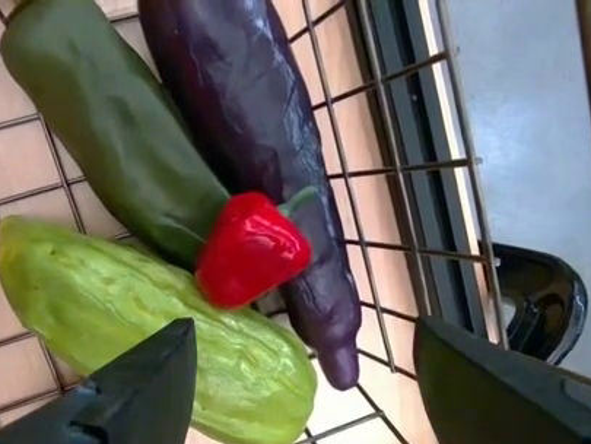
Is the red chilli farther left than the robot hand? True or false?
true
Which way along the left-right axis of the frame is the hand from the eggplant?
right
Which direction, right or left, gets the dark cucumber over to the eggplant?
right
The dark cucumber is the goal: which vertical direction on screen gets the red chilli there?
up
